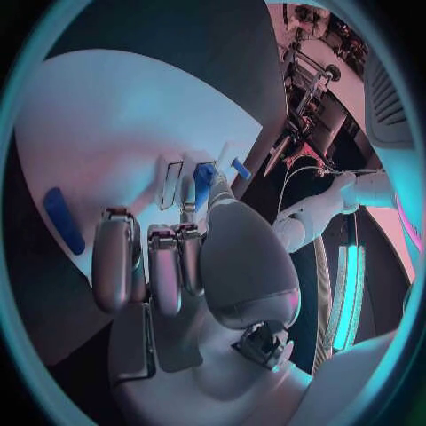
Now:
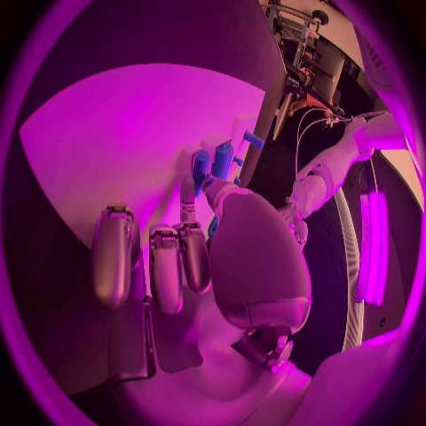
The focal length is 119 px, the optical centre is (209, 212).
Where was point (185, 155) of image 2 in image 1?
[162, 162]
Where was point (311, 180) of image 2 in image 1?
[291, 223]
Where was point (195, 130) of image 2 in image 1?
[180, 140]
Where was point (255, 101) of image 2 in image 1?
[250, 133]
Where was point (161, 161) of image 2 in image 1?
[138, 159]
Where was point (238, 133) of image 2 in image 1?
[226, 158]
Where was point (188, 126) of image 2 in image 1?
[173, 133]
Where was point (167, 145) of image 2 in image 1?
[147, 146]
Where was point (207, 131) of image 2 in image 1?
[193, 145]
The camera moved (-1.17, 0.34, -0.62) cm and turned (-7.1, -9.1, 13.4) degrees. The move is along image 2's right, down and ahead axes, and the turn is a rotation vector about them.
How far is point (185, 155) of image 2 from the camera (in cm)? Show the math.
In image 1: (162, 162)
Lens distortion: too large to triangulate
Depth by eye ≈ 11.8 cm
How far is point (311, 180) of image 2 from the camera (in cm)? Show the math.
In image 1: (291, 223)
Lens distortion: too large to triangulate
Depth by eye ≈ 25.4 cm
